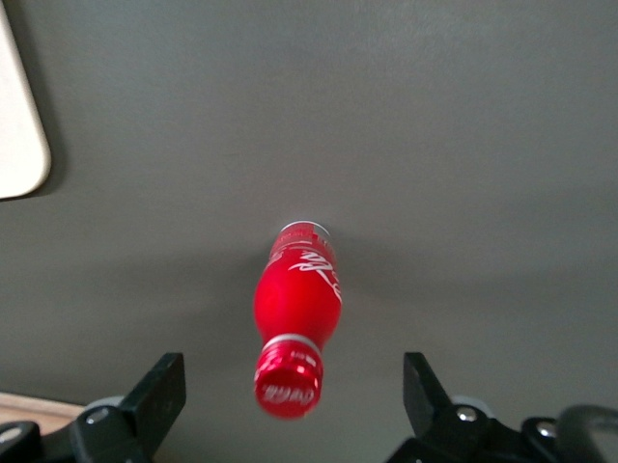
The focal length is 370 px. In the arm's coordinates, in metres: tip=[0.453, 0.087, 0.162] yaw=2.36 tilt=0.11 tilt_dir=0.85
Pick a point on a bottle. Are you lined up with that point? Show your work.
Bottle: at (296, 303)
Going straight down, the gripper lands at: (290, 359)
Error right in the picture ≈ 0.002 m
Error up in the picture ≈ 0.016 m
Picture right, in the arm's axes = (cos(yaw), sin(yaw)) = (cos(2.36), sin(2.36)) = (-0.710, 0.704)
Picture up, in the arm's axes = (-sin(yaw), cos(yaw)) = (-0.704, -0.710)
Move = error right * picture right + error up * picture up = 0.002 * (-0.710, 0.704) + 0.016 * (-0.704, -0.710) = (-0.013, -0.010) m
Goal = tip + move = (0.453, 0.087) + (-0.013, -0.010) = (0.440, 0.077) m
Length of the move = sqrt((-0.013)^2 + (-0.010)^2) = 0.016 m
Lined up (within 0.02 m)? 0.016 < 0.02, so yes
